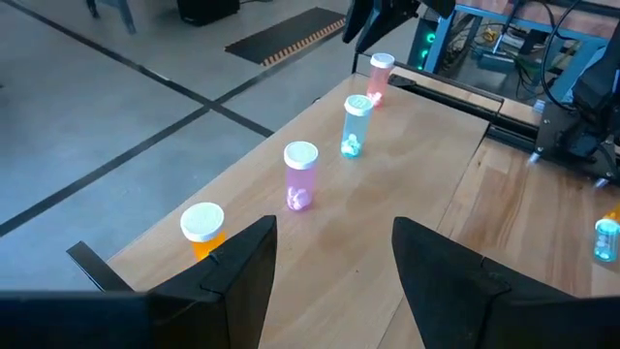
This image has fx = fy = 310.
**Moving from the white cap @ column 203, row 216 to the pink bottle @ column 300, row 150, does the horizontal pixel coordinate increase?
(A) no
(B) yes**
B

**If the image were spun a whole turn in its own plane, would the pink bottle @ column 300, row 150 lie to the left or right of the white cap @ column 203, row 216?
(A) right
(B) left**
A

